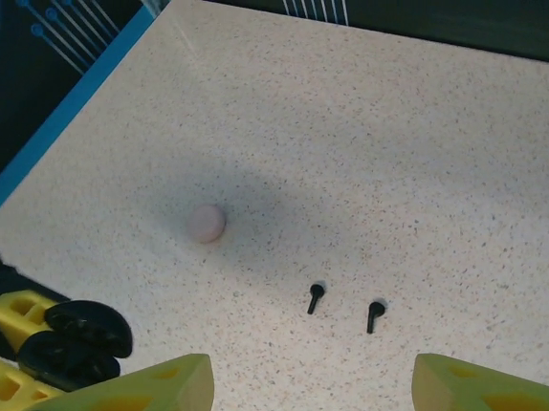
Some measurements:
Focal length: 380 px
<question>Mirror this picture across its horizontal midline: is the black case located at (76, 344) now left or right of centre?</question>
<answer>left</answer>
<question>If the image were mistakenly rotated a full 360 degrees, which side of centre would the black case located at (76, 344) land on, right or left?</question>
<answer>left</answer>
